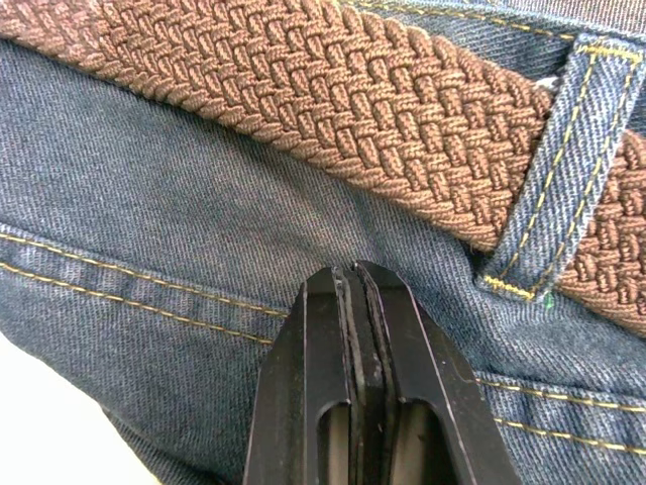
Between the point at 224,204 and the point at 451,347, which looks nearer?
the point at 451,347

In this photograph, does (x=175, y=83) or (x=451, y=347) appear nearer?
(x=451, y=347)

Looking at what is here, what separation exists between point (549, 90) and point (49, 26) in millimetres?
113

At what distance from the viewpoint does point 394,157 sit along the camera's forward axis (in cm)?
8.1

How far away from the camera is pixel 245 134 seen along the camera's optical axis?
0.10m

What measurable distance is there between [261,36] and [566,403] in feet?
0.34

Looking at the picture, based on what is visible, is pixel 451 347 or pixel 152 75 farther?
pixel 152 75

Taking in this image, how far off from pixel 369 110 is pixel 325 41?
0.02m

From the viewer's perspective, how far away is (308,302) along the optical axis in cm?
7.4

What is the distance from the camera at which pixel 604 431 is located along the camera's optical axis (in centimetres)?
7.9

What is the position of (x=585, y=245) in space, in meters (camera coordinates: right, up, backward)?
(0.055, -0.001, -0.078)

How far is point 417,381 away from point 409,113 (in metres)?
0.05

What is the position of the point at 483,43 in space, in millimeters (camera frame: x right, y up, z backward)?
(37, 44, -86)

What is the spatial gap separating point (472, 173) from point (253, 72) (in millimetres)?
52

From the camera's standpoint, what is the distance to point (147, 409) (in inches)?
3.56

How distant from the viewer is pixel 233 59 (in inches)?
3.45

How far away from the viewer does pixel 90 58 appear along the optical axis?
0.09m

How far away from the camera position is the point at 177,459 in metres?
0.09

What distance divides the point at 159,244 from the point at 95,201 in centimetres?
2.0

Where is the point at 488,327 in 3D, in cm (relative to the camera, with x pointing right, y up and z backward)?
(3.7, -1.9, -8.4)

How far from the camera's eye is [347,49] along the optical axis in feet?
0.26
